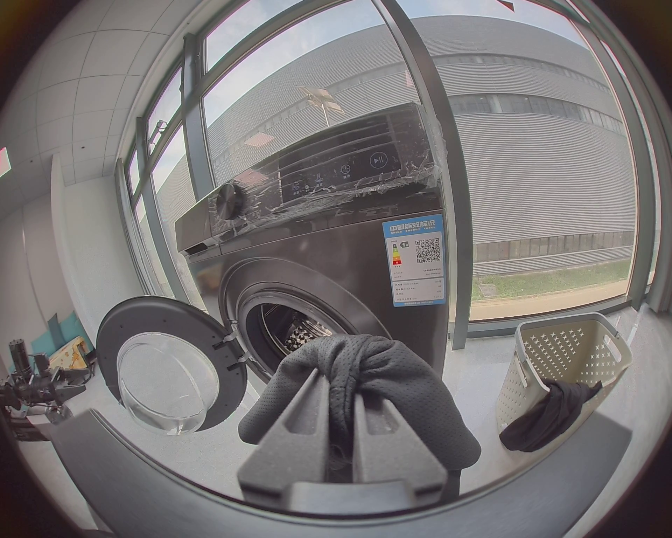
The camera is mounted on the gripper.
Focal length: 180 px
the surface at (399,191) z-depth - 180 millimeters
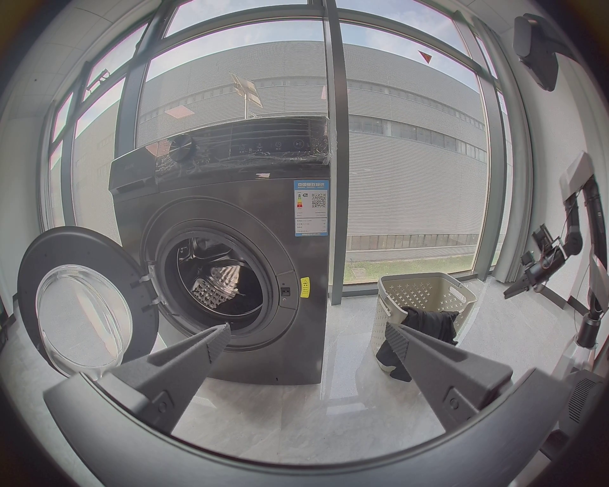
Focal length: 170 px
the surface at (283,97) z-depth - 753 millimeters
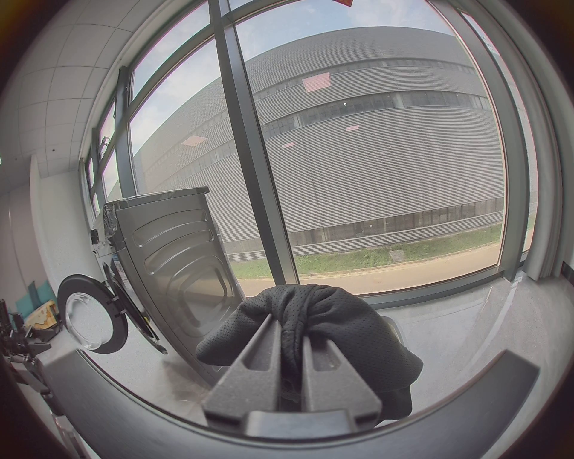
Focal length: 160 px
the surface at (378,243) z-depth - 714 millimeters
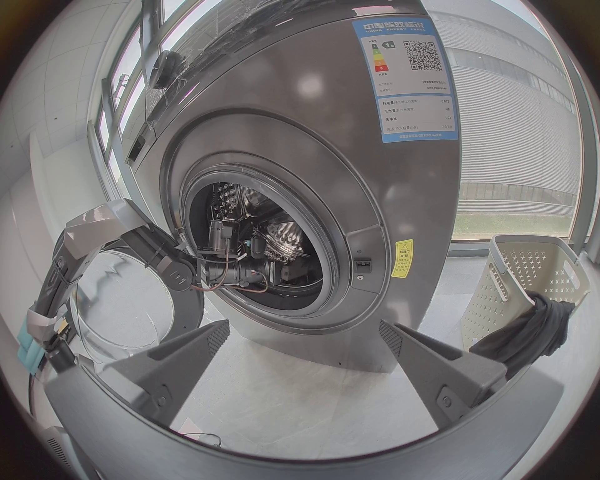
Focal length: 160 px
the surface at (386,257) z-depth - 173 millimeters
